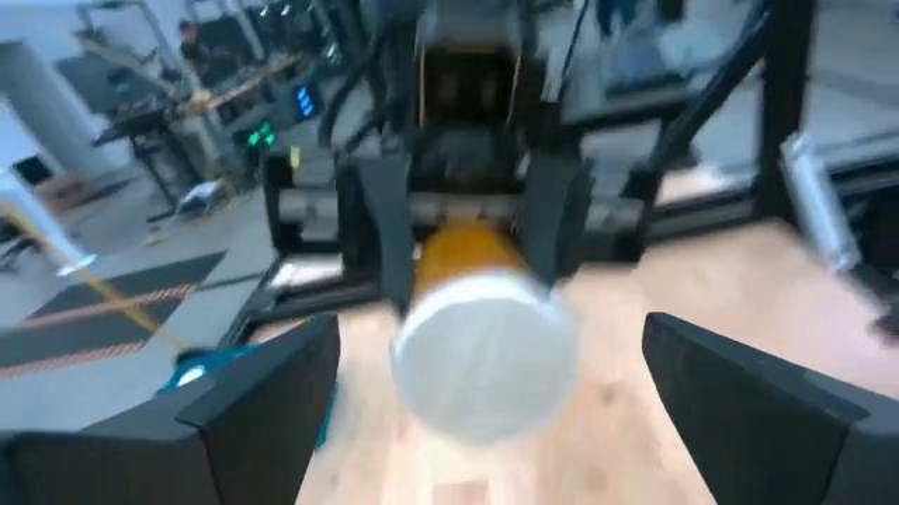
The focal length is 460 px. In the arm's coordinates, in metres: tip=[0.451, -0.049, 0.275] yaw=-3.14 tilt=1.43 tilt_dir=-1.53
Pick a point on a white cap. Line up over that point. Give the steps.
White cap: pixel (485, 349)
Going straight down, the gripper lands at: (495, 335)
Offset right in the image ≈ -0.003 m
Offset up in the image ≈ -0.003 m
Image right, in the arm's axes = (cos(yaw), sin(yaw)) = (cos(-3.14), sin(-3.14)) = (-1.000, -0.002)
Image up, in the arm's axes = (-sin(yaw), cos(yaw)) = (0.002, -1.000)
Move = offset right · image right + offset up · image up = -0.003 · (-1.000, -0.002) + (-0.003) · (0.002, -1.000) = (0.003, 0.003) m
Target = tip + move = (0.451, -0.049) + (0.003, 0.003) = (0.454, -0.046) m
Length of the move = √(0.003² + 0.003²) = 0.004 m
Lined up before the move (within 0.02 m)? 0.004 < 0.02, so yes
